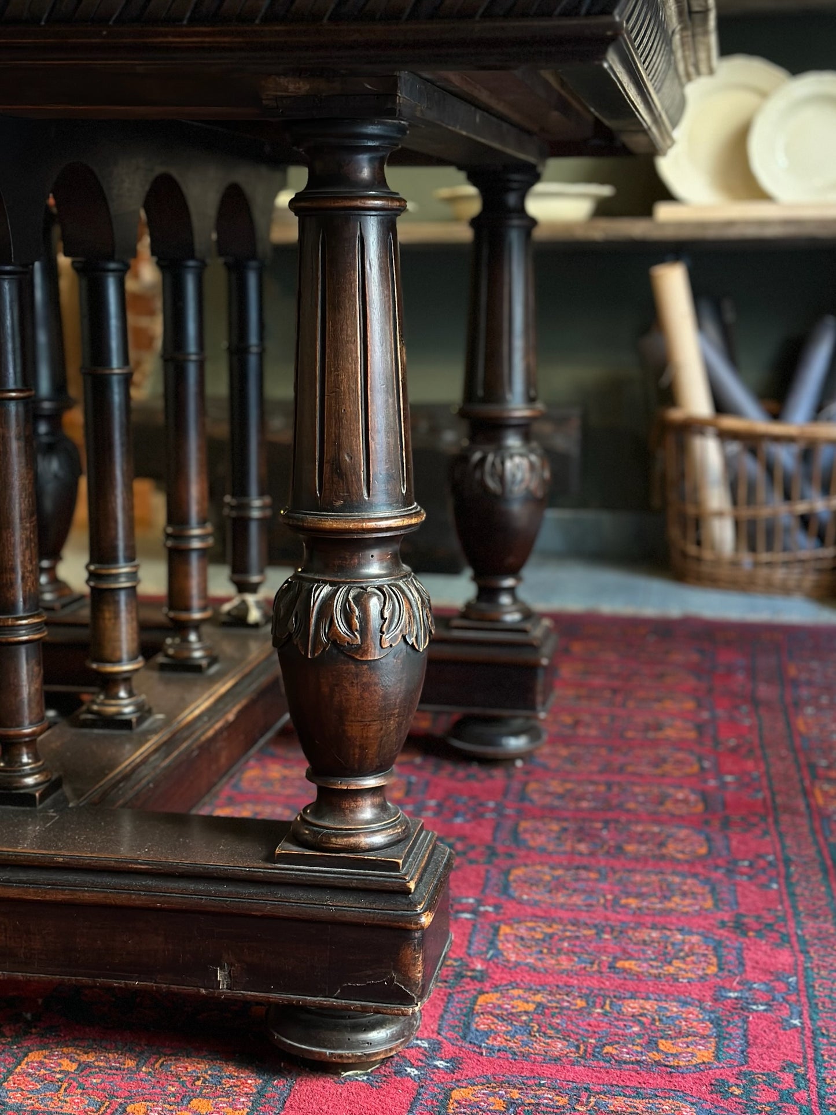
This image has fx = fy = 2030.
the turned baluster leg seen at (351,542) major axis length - 2.2 feet
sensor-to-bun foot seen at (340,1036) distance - 4.8 feet
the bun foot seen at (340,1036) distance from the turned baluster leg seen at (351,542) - 1.2 feet
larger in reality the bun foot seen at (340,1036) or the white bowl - the white bowl
